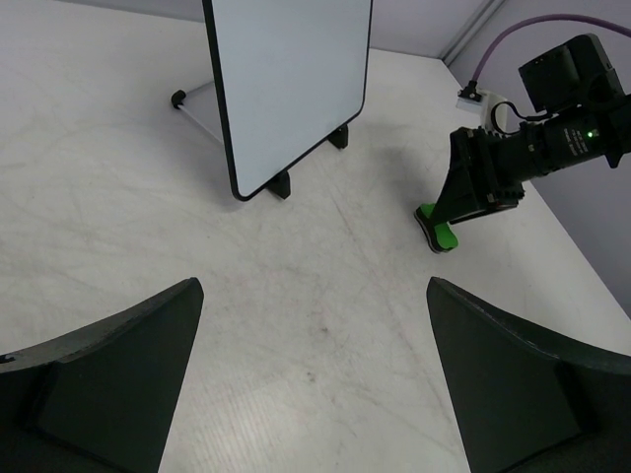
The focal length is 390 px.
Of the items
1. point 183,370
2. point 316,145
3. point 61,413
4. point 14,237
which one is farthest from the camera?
point 316,145

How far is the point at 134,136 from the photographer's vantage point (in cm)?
40.0

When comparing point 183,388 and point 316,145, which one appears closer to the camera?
point 183,388

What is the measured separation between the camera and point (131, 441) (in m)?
0.094

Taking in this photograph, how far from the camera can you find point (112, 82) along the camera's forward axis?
422mm

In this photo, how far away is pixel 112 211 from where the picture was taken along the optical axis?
0.350m

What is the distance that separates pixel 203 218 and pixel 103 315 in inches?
5.15

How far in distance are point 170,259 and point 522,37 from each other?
0.841 metres

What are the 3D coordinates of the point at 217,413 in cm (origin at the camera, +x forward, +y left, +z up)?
(30.8, 8.1, -13.7)

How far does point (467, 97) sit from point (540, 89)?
91 millimetres

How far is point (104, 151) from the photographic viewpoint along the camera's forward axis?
1.232 feet

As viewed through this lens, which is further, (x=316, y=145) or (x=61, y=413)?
(x=316, y=145)

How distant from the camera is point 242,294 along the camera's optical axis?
1.208 feet

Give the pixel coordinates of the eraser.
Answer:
(436, 229)

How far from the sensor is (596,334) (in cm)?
62.3

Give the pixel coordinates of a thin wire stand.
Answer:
(197, 103)

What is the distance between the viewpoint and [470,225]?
0.606 m

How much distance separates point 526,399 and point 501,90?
926mm

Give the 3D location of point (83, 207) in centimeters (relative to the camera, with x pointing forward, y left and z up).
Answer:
(34.0, 20.8, 3.1)
